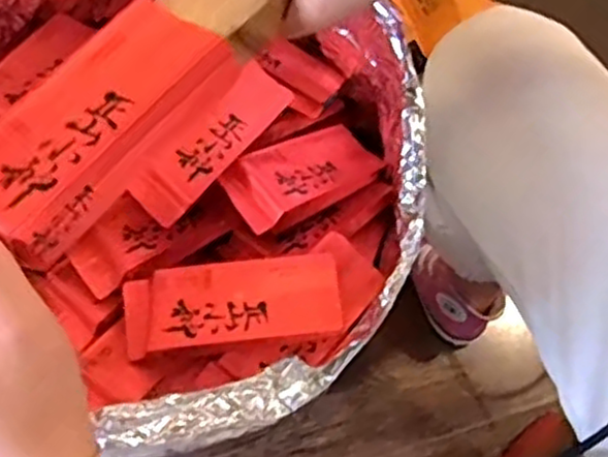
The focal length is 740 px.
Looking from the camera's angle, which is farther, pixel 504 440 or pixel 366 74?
pixel 504 440

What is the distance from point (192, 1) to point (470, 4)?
2.172ft

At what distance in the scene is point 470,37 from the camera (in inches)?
18.46

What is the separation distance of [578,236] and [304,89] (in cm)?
22.7

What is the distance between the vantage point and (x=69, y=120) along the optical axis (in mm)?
309

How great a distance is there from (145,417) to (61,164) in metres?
0.145

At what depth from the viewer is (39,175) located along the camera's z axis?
29.4cm

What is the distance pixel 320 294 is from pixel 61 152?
21.8 cm

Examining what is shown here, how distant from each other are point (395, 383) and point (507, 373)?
12.9cm

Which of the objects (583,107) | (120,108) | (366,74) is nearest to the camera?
(120,108)

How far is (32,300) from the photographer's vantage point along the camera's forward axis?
28.1 cm

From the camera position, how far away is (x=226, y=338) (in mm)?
461

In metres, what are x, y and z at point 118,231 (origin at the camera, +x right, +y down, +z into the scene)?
(-0.125, 0.002, 0.501)

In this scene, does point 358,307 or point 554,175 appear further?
point 358,307

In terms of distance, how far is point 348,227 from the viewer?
1.830 feet

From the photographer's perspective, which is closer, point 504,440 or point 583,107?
point 583,107

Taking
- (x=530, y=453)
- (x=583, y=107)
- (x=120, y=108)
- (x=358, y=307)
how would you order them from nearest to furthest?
(x=120, y=108) → (x=583, y=107) → (x=358, y=307) → (x=530, y=453)

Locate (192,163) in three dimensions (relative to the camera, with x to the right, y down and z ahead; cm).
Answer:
(-7.4, -4.3, 49.6)

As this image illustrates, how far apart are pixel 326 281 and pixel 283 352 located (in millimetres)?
58

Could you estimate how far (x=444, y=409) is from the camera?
0.859m

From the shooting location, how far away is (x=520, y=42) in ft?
1.511

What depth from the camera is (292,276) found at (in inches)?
18.88

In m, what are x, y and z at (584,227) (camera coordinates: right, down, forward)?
(0.172, 0.000, 0.455)
